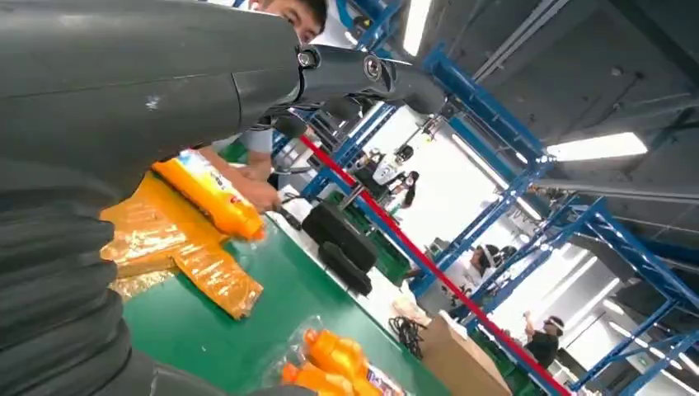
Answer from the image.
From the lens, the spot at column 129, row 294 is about 37.3cm away.
